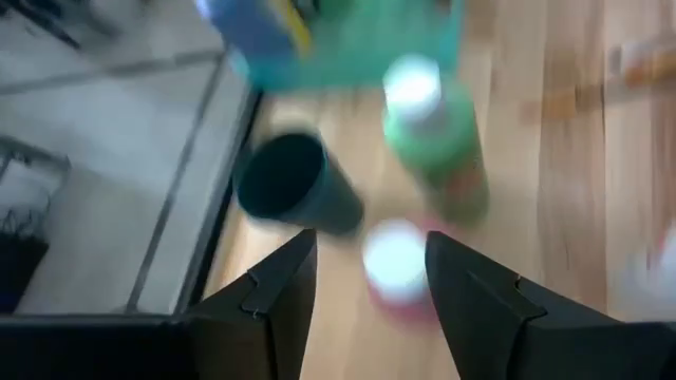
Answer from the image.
Which side of the green bottle located at (433, 141) would I tap, left or right as seen in the image, to move it farther from the dark teal cup?
A. left
B. right
=> A. left
If the only one of the green bottle located at (433, 141) and the dark teal cup left unmoved is the one nearest the lens, is the green bottle located at (433, 141) left unmoved?
A. no
B. yes
=> B. yes
If the photo is flipped horizontally, on which side of the green bottle located at (433, 141) would the dark teal cup appear: left or right?
A. right
B. left
=> A. right
